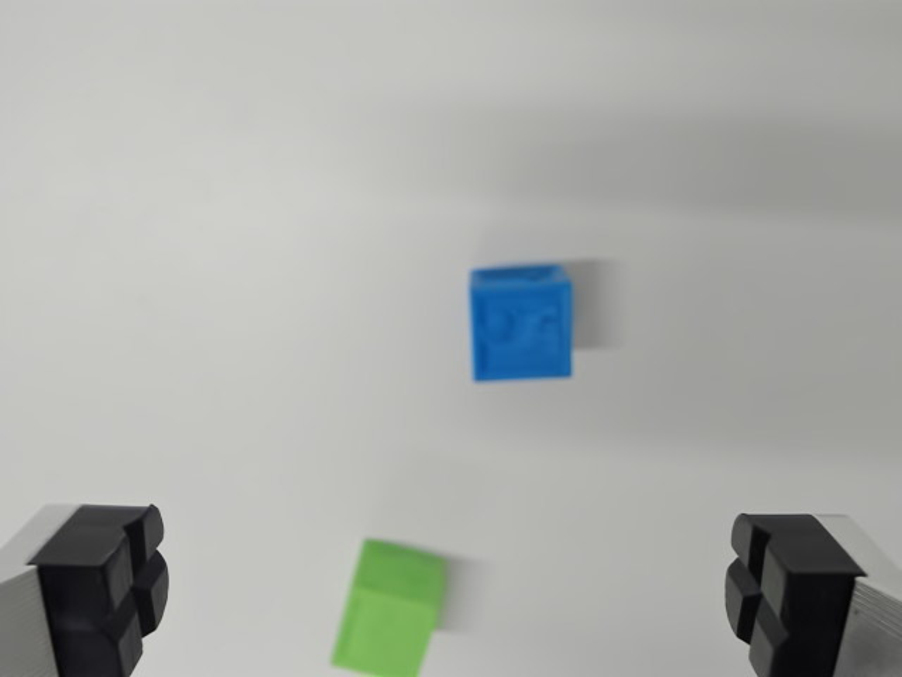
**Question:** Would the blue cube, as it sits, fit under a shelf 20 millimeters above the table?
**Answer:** no

